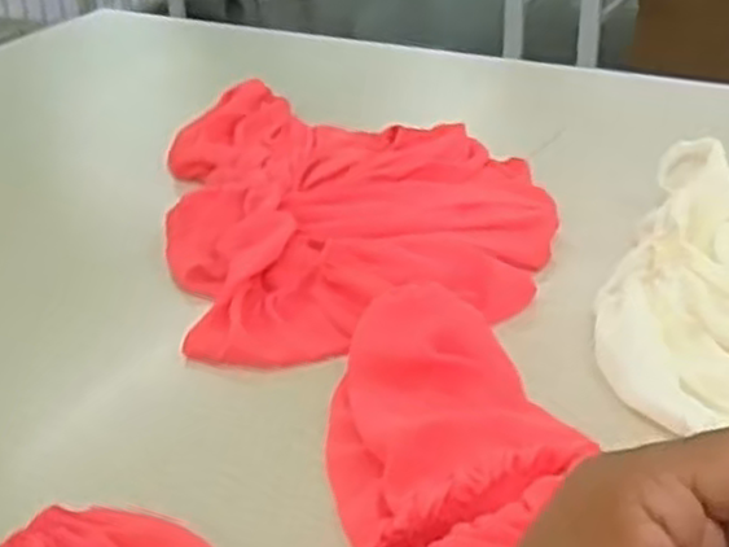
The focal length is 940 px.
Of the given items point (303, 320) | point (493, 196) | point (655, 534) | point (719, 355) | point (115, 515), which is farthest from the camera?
point (493, 196)

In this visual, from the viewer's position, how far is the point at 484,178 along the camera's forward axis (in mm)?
885

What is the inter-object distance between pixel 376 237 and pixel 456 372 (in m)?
0.166

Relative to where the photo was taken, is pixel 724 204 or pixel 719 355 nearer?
pixel 719 355

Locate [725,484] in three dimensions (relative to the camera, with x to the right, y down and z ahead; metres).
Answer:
(0.087, 0.051, 0.226)

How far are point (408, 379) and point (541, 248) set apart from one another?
226 mm

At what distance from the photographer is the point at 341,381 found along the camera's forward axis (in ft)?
2.244

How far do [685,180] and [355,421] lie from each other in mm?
386

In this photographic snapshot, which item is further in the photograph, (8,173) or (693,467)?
(8,173)

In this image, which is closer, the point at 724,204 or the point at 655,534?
the point at 655,534

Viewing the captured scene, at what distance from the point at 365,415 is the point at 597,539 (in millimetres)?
420

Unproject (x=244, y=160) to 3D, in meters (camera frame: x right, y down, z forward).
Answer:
(-0.123, -0.116, 0.967)

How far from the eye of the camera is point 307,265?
79.0 centimetres

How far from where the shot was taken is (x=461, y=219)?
32.16 inches

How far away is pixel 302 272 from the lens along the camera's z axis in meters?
0.785

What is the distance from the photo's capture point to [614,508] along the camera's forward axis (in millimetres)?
224

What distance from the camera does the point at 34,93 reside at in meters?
1.763

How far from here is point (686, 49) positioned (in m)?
2.620

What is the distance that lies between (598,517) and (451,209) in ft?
2.018

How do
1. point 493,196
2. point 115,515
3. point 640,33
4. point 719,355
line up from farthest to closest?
1. point 640,33
2. point 493,196
3. point 719,355
4. point 115,515

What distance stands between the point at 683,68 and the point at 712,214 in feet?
6.652

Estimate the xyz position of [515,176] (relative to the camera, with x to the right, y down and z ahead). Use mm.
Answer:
(146, -93, 903)

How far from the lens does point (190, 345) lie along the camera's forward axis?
73.2 centimetres
